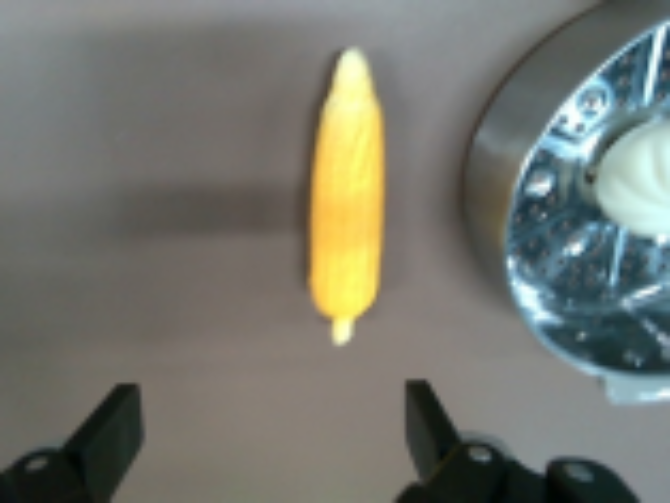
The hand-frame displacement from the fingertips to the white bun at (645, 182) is 8.9 inches to the right, 2.9 inches up and 4.9 inches forward.
